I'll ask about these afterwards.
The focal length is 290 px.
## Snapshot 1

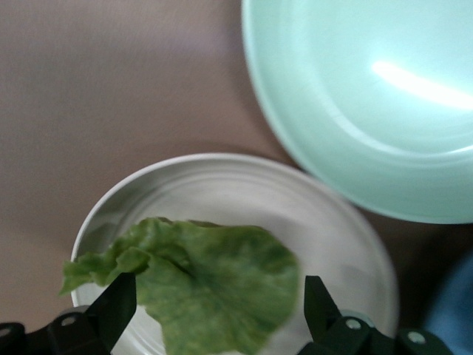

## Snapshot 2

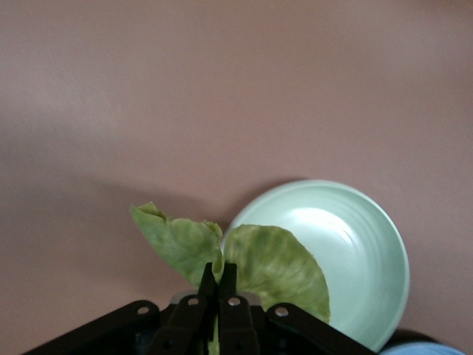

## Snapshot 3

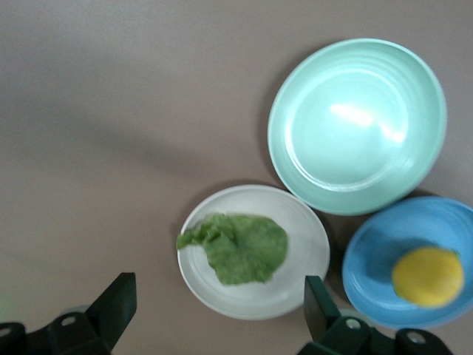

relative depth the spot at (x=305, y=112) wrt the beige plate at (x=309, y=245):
-0.052 m
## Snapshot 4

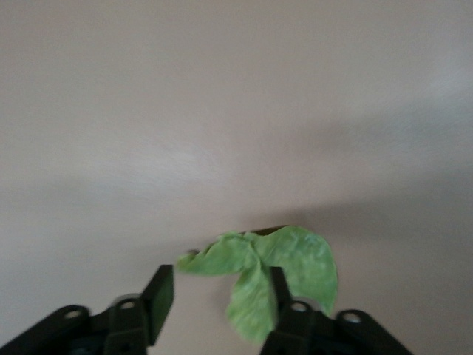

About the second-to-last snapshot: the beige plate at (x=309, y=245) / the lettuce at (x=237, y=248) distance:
0.099 m
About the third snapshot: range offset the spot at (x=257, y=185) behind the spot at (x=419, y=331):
0.261 m
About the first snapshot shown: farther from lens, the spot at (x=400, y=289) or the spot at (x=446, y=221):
the spot at (x=400, y=289)
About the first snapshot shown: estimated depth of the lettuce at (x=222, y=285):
0.178 m
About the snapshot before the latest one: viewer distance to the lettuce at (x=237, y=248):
0.385 m
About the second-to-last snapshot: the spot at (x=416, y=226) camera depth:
0.377 m
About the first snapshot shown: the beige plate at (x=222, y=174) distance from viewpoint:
0.166 m
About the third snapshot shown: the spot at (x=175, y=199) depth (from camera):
0.380 m
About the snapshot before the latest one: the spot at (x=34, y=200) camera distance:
0.383 m
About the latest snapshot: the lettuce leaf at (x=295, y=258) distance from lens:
0.261 m
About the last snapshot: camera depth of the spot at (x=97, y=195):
0.285 m
